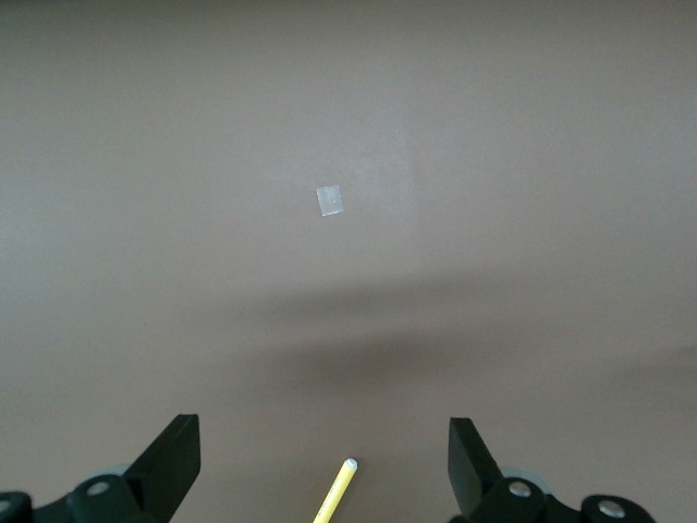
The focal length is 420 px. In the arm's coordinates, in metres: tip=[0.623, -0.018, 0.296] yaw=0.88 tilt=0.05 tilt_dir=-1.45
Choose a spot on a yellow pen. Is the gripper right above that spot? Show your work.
Yellow pen: at (333, 491)
Going straight down, the gripper lands at: (352, 288)
Offset right in the picture: about -0.025 m
Offset up in the picture: about -0.238 m
Picture right, in the arm's axes = (cos(yaw), sin(yaw)) = (cos(0.88), sin(0.88)) = (0.637, 0.771)
Picture up, in the arm's axes = (-sin(yaw), cos(yaw)) = (-0.771, 0.637)
Move = offset right * picture right + offset up * picture up = -0.025 * (0.637, 0.771) + (-0.238) * (-0.771, 0.637) = (0.168, -0.171) m
Goal = tip + move = (0.623, -0.018) + (0.168, -0.171) = (0.791, -0.189) m
Distance to move = sqrt(0.168^2 + (-0.171)^2) = 0.240 m
Lined up (within 0.02 m)? 0.240 >= 0.02, so no
